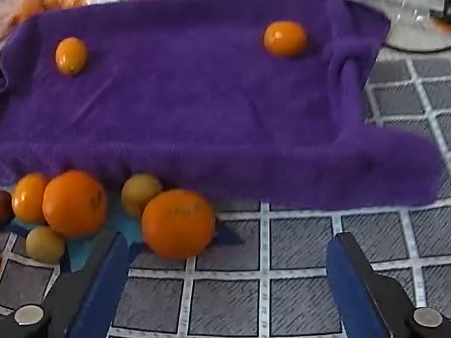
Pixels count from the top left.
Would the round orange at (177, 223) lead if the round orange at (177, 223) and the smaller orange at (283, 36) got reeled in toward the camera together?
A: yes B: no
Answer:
A
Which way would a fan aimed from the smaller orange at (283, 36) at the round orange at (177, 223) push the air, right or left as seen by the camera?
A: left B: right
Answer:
A
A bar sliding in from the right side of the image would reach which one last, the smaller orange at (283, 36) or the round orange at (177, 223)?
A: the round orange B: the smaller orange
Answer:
A
